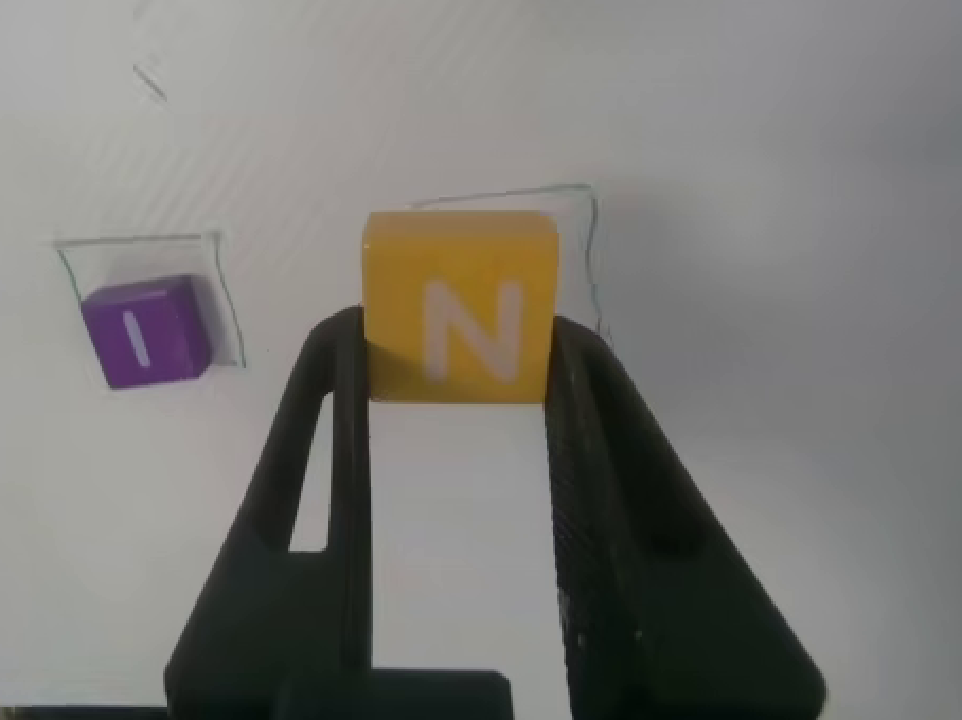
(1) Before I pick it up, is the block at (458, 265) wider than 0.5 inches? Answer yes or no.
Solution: yes
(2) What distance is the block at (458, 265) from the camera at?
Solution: 10.9 centimeters or so.
